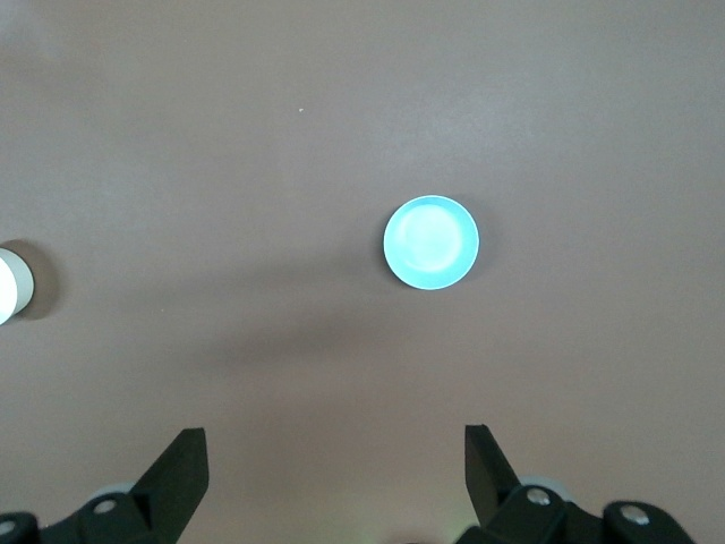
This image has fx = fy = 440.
Distance from the fingertips to the blue bowl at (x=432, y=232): 44 cm.
